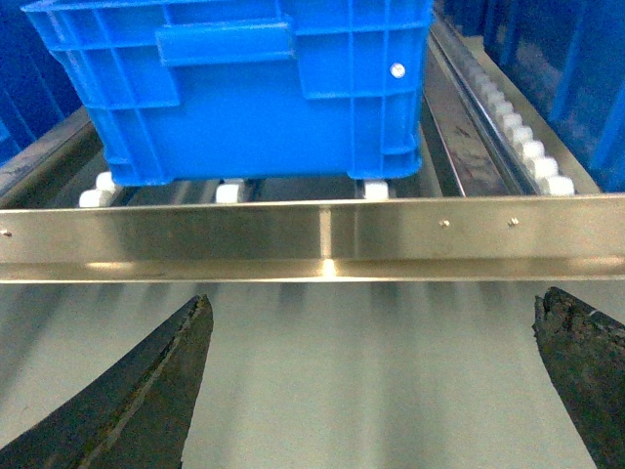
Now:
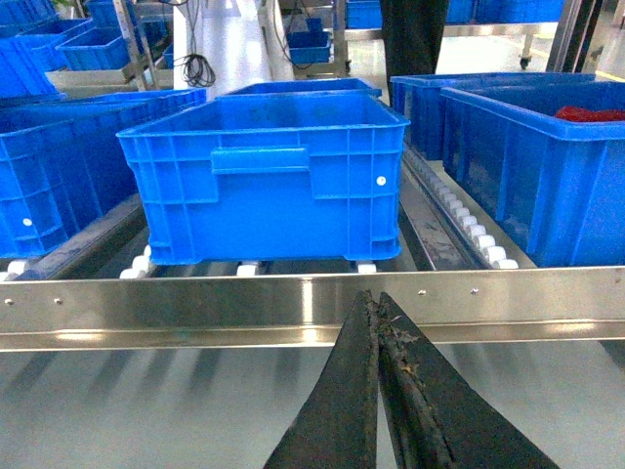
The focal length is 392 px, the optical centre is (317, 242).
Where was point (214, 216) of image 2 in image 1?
[178, 124]
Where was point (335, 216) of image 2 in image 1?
[335, 122]
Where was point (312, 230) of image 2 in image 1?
[306, 140]
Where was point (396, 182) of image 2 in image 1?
[419, 71]
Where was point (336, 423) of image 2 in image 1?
on the gripper
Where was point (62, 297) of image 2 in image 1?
[10, 228]
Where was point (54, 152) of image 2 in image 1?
out of view
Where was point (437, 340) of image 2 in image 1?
[459, 276]
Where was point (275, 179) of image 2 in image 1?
[251, 71]
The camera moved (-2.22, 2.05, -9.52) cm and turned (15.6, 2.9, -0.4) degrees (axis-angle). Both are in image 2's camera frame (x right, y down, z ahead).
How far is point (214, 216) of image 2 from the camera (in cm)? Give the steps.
In image 1: (178, 124)
Lens distortion: small
Without the rotation = (178, 124) rotated by (-15.6, -2.9, 0.4) degrees = (162, 232)
Shift in x = 162 - 214 = -52 px
Pixels from centre = 162 - 317 = -155 px
Depth = (focal length * move right - pixels from centre * move ahead) / shift = (392 * (-2.22) - (-155) * (-9.52)) / (-52) = (-870.24 - 1475.6) / (-52) = -2345.84 / (-52) = 45.1 cm
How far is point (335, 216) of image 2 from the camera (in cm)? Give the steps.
In image 1: (335, 122)
Lens distortion: small
Without the rotation = (335, 122) rotated by (-15.6, -2.9, 0.4) degrees = (315, 232)
Shift in x = 315 - 335 = -20 px
Pixels from centre = 315 - 317 = -2 px
Depth = (focal length * move right - pixels from centre * move ahead) / shift = (392 * (-2.22) - (-2) * (-9.52)) / (-20) = (-870.24 - 19.04) / (-20) = -889.28 / (-20) = 44.5 cm
